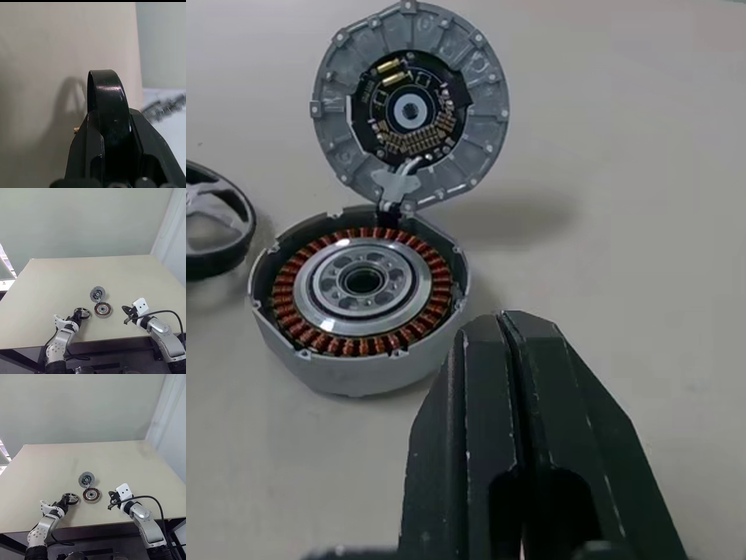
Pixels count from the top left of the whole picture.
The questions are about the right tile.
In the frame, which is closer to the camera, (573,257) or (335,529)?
(335,529)

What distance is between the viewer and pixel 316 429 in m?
0.184

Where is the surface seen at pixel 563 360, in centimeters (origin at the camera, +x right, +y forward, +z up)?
(1.5, 7.8, -1.2)

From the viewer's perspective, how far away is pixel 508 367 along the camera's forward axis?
0.078m

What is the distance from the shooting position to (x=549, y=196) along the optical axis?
11.53 inches

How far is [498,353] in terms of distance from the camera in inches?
3.15

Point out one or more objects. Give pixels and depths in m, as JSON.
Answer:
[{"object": "housing", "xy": [359, 289], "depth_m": 0.209}, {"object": "lid", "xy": [410, 105], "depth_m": 0.229}]

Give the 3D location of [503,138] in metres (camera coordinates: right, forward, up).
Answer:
(0.017, 0.230, 0.065)

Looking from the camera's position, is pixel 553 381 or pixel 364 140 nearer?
pixel 553 381

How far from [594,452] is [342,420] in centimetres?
14.2

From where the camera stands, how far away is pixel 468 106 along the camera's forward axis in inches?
8.99

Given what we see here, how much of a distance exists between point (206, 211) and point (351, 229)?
76 millimetres

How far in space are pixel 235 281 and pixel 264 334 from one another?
0.184 feet

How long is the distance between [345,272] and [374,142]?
0.217ft

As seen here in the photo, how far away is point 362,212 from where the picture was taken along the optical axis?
239mm

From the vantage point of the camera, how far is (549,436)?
0.066 m

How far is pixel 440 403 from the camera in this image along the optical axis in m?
0.073

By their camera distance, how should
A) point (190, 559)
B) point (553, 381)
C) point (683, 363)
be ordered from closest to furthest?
1. point (553, 381)
2. point (190, 559)
3. point (683, 363)
